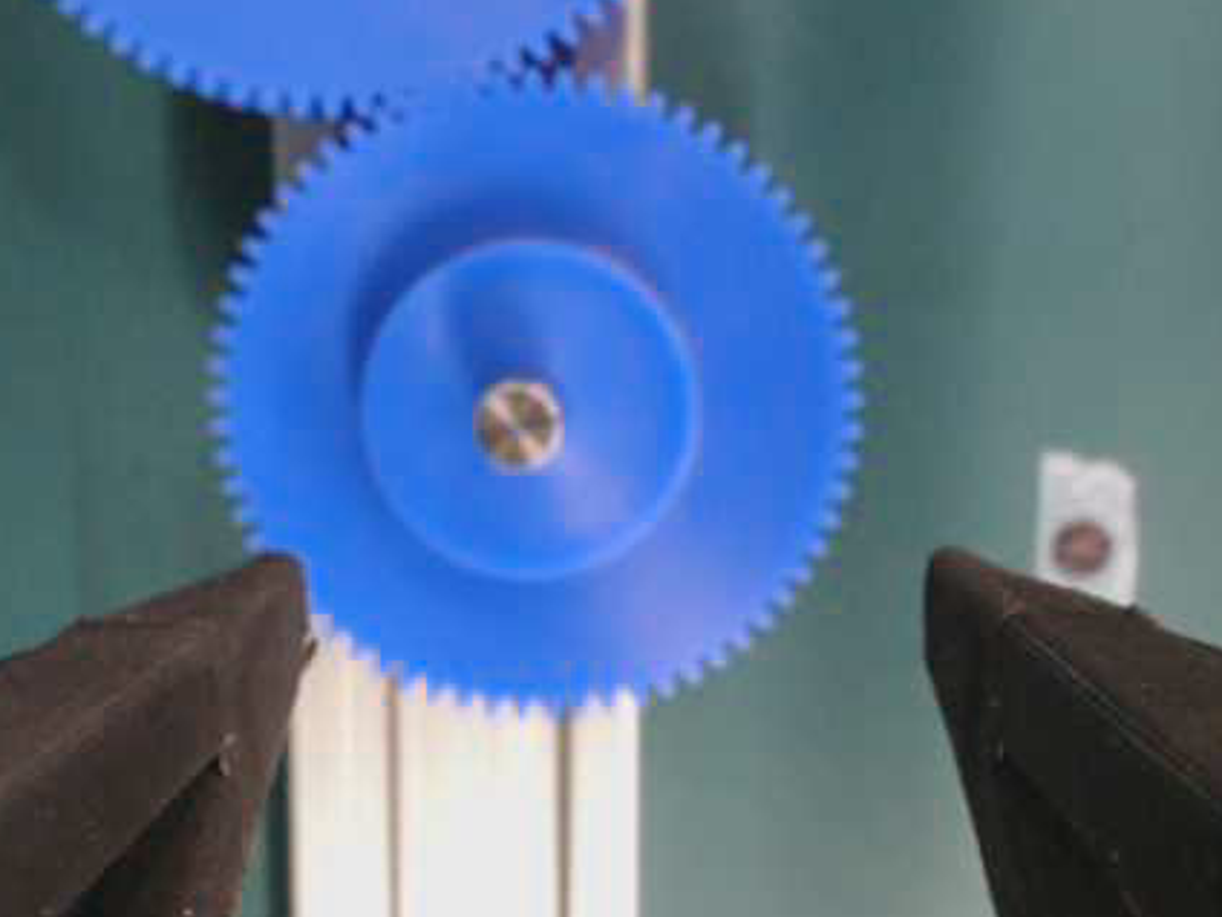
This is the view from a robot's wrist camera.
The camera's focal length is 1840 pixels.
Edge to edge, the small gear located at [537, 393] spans 10.0 cm.
